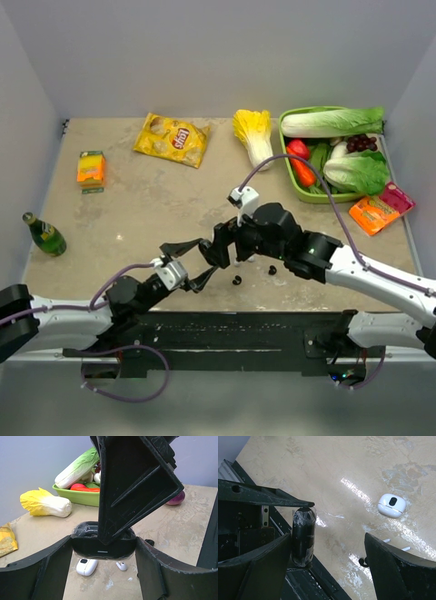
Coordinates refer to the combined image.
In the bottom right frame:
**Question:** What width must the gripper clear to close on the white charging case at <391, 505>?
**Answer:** Looks like 53 mm.

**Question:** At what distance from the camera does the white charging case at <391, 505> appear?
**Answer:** It's roughly 274 mm from the lens.

